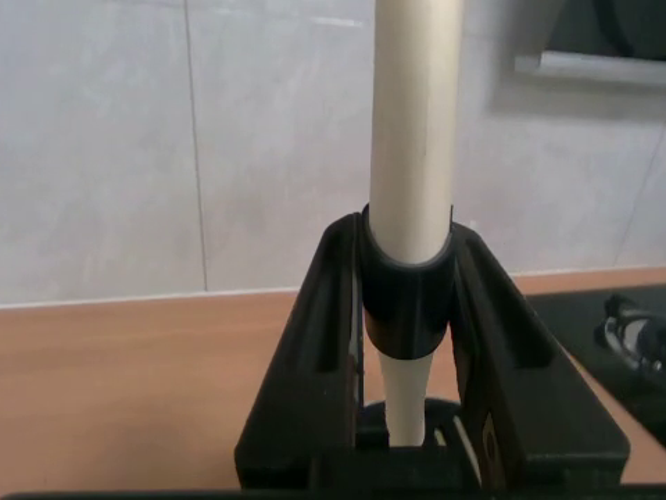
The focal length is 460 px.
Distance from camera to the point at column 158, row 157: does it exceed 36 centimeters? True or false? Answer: true
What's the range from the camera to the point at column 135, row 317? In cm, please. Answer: 61.6 centimeters
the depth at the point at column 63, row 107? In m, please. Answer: 0.567 meters
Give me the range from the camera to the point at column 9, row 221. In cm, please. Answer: 61.6 centimeters
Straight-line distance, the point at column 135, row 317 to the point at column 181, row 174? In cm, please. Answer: 20.0 centimeters
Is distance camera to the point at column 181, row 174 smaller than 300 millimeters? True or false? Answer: false
